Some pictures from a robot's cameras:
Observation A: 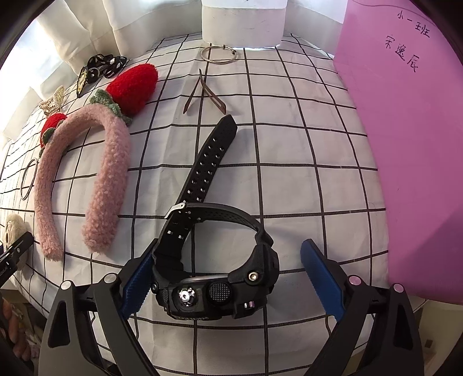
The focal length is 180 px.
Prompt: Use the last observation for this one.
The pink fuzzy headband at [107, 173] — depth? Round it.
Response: roughly 10 centimeters

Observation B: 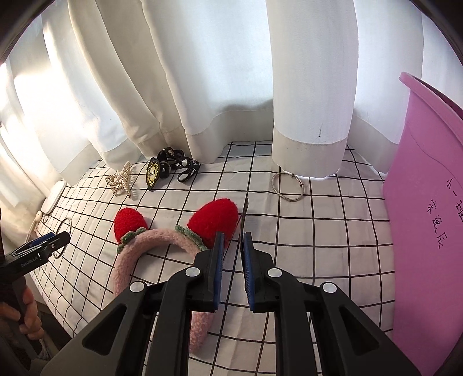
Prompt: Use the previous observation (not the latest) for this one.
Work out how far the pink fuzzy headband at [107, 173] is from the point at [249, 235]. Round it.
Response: roughly 11 centimeters

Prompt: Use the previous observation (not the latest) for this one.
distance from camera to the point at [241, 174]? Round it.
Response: roughly 13 centimeters

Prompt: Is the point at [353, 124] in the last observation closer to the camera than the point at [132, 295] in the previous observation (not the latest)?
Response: no

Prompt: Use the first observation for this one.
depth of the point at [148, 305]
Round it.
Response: roughly 10 centimeters

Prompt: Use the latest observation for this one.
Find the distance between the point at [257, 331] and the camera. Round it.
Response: roughly 14 centimeters

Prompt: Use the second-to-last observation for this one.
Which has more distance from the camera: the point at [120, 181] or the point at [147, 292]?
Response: the point at [120, 181]

